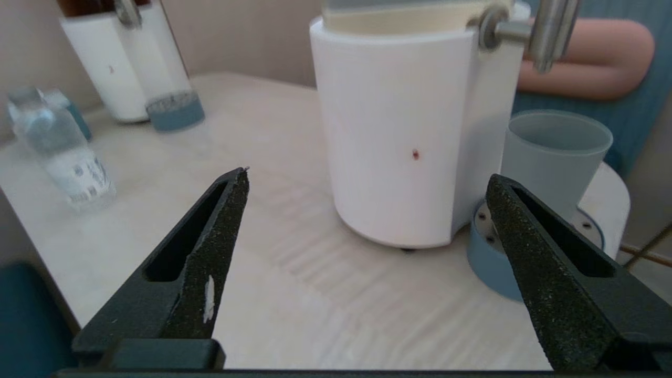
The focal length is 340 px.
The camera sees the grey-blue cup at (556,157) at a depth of 278 millimeters.
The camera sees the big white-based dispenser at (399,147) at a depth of 344 millimeters.
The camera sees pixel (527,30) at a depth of 269 millimeters.
